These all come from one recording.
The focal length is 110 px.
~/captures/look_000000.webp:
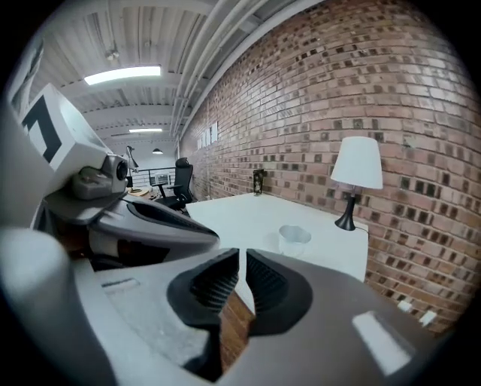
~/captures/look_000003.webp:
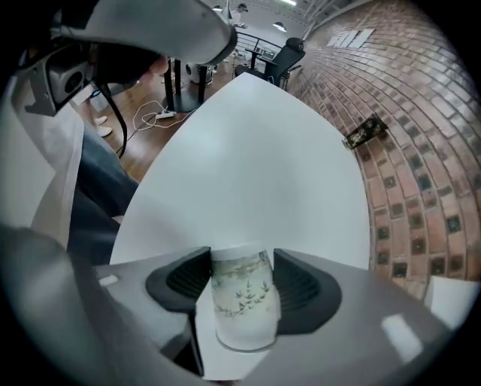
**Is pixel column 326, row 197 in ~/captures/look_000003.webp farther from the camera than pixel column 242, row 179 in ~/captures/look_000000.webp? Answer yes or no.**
No.

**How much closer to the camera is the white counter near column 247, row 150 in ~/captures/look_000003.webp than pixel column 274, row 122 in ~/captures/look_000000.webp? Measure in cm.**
57.0 cm.

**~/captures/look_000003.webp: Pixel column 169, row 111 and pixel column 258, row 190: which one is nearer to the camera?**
Pixel column 258, row 190.

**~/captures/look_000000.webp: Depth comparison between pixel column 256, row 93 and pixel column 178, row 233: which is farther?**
Pixel column 256, row 93.

